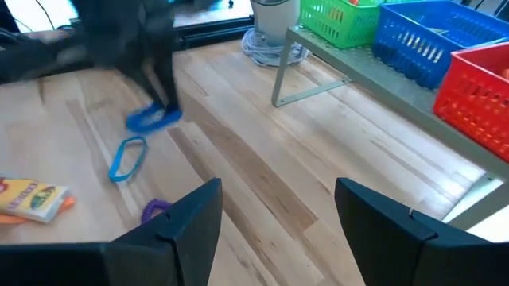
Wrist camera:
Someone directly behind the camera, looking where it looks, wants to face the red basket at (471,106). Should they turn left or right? right
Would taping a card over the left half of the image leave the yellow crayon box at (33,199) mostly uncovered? no
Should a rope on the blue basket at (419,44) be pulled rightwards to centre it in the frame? no
